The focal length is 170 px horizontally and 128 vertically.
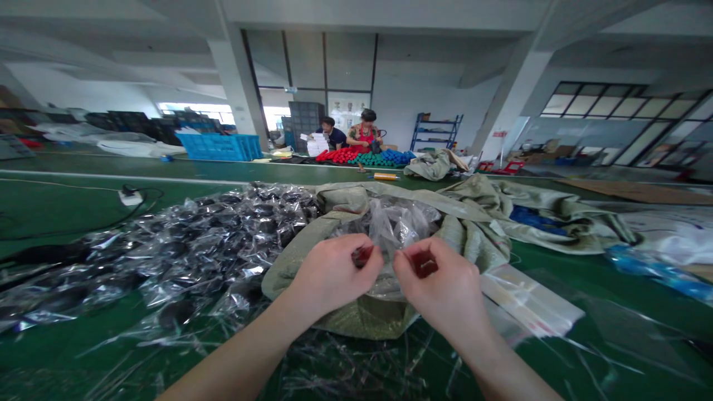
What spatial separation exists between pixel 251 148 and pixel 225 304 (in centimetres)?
196.4

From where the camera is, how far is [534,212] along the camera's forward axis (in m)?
0.80

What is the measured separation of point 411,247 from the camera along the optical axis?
0.20 meters

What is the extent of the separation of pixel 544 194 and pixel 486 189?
0.879ft

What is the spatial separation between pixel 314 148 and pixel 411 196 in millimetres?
1923

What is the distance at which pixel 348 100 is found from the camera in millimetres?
3972

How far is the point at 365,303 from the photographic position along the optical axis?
0.36 metres

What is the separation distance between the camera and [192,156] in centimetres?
161.2

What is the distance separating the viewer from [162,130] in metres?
5.30

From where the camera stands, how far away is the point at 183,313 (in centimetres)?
31.9

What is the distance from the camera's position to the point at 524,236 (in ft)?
2.01

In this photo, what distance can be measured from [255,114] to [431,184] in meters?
4.83

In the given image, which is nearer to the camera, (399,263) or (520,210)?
(399,263)

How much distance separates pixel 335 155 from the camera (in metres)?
1.88

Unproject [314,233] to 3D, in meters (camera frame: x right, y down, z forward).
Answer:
(-0.104, 0.090, 0.387)

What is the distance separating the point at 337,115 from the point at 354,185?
455.6 centimetres

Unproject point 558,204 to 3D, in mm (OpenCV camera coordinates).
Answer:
(870, 10, 761)

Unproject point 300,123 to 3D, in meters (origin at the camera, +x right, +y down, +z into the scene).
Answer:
(-2.240, -3.840, 6.338)

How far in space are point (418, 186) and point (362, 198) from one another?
3.047 feet
